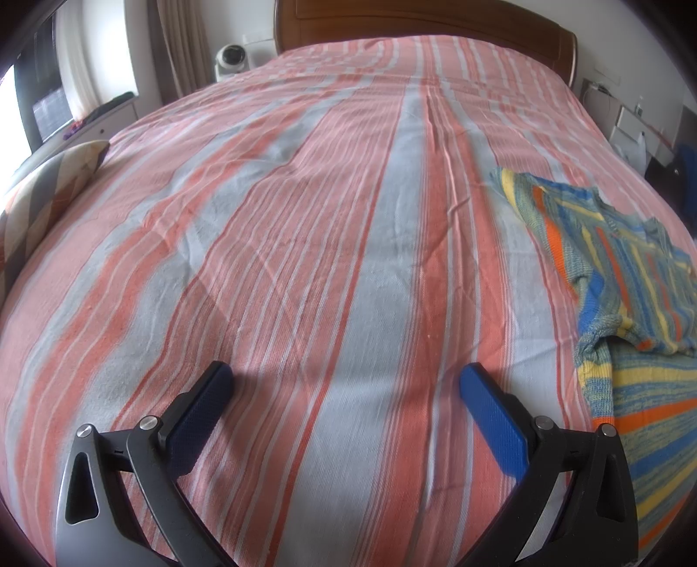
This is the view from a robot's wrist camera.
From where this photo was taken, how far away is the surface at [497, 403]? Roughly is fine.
7 centimetres.
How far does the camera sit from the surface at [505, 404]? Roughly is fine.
7 centimetres or so.
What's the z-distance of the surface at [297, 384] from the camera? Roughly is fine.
Around 9 centimetres.
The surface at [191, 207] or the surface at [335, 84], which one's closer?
That's the surface at [191, 207].
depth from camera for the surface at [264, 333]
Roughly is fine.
11 centimetres, roughly.
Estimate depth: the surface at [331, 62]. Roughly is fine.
Roughly 73 centimetres.
